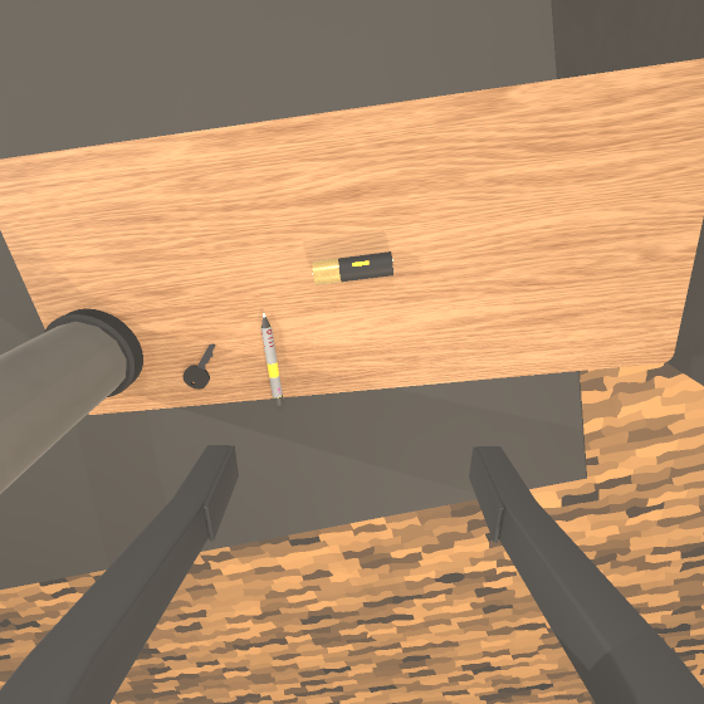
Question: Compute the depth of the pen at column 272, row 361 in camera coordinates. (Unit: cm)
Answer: around 40.2 cm

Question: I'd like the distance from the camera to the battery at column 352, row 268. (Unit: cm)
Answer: around 35.1 cm

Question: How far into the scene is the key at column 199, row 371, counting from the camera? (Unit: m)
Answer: around 0.416 m

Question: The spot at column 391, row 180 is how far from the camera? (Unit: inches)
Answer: around 13.4 in

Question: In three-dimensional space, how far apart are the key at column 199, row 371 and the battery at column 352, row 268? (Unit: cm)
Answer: around 19.3 cm

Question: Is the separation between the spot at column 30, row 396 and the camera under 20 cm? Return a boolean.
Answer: false

